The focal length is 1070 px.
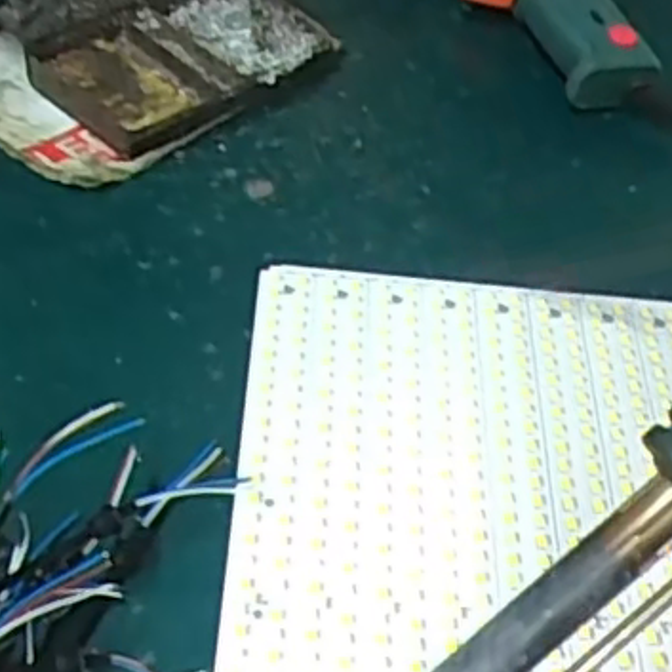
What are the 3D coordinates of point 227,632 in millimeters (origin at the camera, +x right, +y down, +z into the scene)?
(-28, 75, 268)

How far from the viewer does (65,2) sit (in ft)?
1.397

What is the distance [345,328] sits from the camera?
34.5 centimetres

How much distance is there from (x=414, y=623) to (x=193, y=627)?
2.25 inches

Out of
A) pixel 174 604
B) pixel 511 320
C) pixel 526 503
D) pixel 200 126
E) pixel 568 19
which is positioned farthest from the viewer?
pixel 568 19

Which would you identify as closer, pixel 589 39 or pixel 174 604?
pixel 174 604

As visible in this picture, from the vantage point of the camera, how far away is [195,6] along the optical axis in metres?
0.459

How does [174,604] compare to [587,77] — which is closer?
[174,604]

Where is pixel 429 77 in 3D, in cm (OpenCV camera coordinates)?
(4.0, -11.1, 46.1)

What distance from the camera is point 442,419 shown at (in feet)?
1.065

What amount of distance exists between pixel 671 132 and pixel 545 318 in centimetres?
13.2

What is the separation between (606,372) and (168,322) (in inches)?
5.64

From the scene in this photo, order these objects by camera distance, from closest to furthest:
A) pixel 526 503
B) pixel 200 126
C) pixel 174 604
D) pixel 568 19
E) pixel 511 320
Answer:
1. pixel 174 604
2. pixel 526 503
3. pixel 511 320
4. pixel 200 126
5. pixel 568 19

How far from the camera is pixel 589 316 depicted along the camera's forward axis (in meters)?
0.358

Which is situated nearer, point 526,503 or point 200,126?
point 526,503

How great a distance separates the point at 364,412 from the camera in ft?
1.060

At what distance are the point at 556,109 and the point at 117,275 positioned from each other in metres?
0.205

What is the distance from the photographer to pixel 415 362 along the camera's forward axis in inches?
13.35

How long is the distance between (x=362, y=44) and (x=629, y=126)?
12.0 centimetres

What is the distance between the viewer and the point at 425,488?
306 millimetres

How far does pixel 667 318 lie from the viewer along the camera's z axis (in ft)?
1.183

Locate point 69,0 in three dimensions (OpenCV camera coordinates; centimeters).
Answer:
(-10.5, -13.2, 42.7)

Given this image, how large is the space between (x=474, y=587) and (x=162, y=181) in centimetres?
19.4
